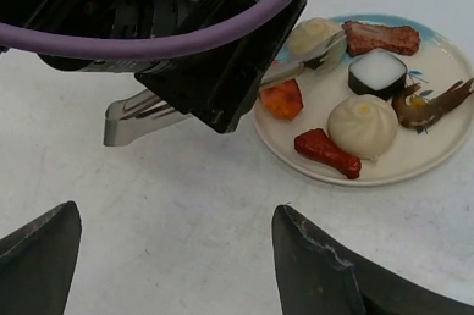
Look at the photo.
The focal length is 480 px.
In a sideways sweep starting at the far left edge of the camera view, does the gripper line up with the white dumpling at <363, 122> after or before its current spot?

After.

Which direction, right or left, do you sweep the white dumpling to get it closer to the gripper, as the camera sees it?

Left.

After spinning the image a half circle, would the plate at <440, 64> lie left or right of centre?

Left.

